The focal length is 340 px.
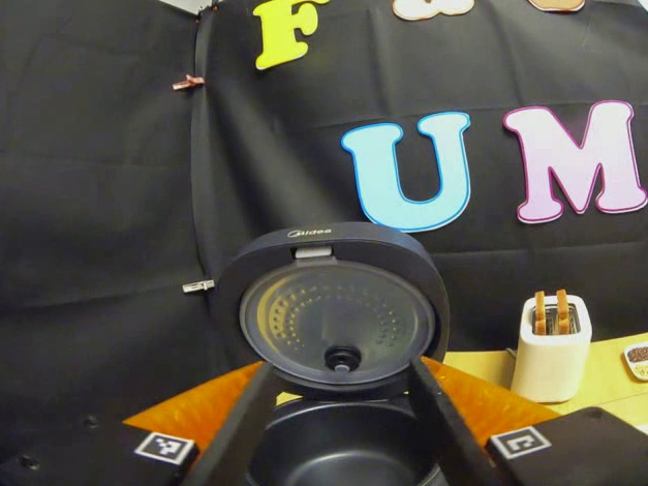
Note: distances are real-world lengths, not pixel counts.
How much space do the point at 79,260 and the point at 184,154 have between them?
0.526m

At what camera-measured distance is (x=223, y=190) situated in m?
1.031

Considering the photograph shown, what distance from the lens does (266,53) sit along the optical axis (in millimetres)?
915

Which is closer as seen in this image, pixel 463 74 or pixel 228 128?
pixel 463 74

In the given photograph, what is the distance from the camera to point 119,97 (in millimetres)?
751

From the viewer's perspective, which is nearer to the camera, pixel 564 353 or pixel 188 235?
pixel 564 353

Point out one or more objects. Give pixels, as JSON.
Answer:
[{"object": "dark inner pot", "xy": [341, 465]}]

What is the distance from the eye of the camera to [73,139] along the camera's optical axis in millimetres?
639

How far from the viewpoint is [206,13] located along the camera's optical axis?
98.3 centimetres

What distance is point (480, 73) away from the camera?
2.181 ft

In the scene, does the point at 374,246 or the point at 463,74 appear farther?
the point at 463,74

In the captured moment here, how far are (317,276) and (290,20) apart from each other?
103.5cm

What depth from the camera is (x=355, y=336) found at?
36.2 cm

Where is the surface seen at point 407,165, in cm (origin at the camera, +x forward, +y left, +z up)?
(79.2, -21.2, 21.8)

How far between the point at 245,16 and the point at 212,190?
764 mm

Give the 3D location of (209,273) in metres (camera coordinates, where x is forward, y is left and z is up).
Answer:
(1.036, 0.376, -0.120)

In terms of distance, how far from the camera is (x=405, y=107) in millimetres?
767

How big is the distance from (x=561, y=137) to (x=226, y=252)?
1046 mm
